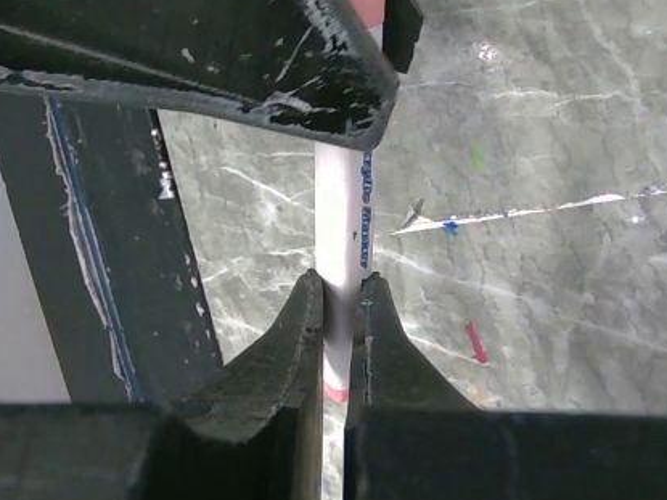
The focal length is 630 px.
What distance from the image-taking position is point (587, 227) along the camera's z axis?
0.207 metres

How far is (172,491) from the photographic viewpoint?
0.131 ft

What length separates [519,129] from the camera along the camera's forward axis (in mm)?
210

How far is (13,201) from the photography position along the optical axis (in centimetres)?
35.6

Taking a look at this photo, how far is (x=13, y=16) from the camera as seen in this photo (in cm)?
9.0

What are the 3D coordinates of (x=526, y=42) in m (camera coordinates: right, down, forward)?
(0.063, -0.068, 0.201)

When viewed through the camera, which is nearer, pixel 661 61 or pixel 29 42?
pixel 29 42

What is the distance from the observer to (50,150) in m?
0.330

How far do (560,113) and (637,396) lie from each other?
0.328 ft

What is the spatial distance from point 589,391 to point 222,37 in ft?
0.614

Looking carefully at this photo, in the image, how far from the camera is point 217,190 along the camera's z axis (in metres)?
0.285

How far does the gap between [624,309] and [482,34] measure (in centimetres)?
10.4

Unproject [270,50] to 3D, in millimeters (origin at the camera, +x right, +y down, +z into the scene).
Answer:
(-9, -28, 89)

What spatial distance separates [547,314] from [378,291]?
113 millimetres

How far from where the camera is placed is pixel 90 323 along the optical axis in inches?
13.69

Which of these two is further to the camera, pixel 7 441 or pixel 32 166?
pixel 32 166

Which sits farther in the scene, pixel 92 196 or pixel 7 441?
pixel 92 196
